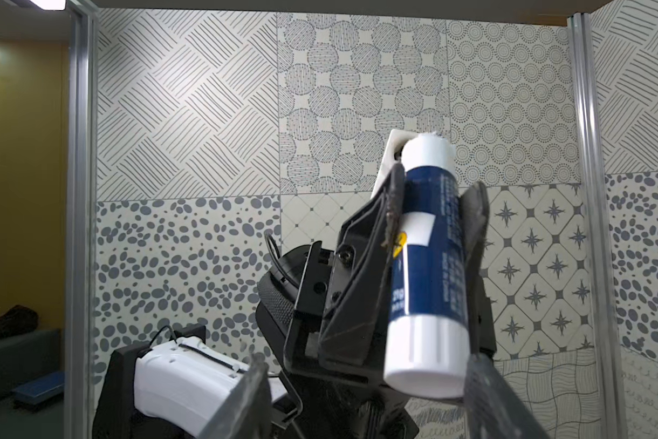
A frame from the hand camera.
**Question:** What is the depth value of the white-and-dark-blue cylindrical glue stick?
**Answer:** 10.4 centimetres.

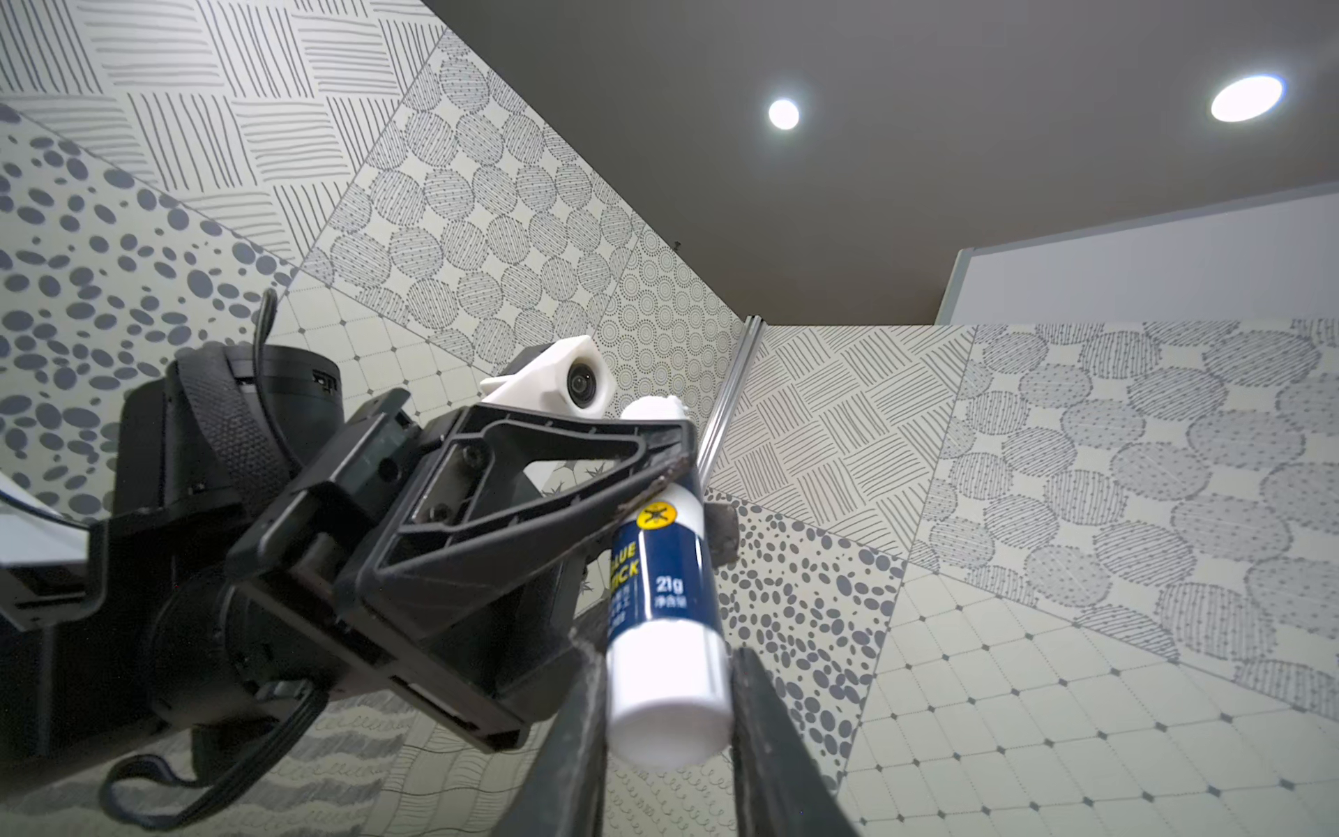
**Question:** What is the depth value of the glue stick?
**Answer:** 8.0 centimetres.

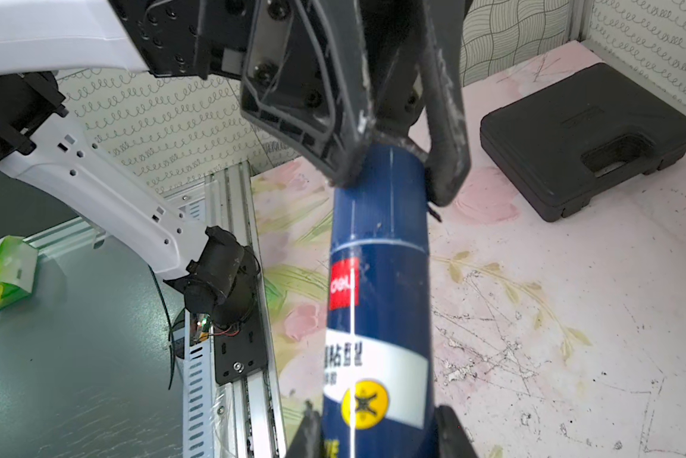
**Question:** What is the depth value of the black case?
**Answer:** 56.8 centimetres.

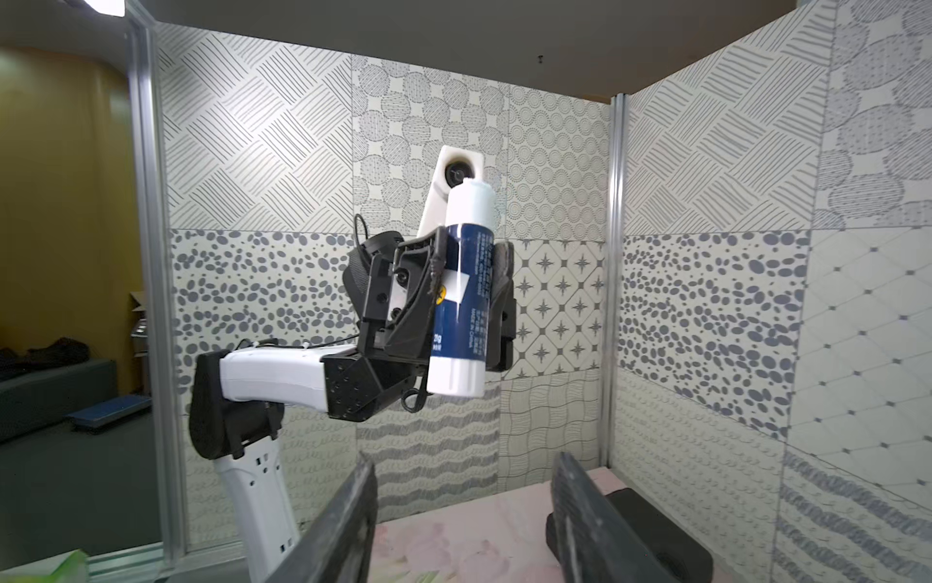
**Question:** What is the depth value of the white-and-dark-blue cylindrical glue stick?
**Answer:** 14.0 centimetres.

